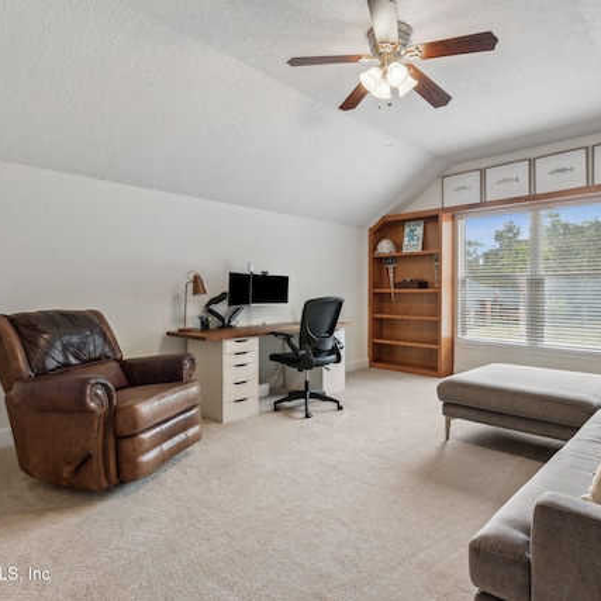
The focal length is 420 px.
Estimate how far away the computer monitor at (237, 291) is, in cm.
405.5
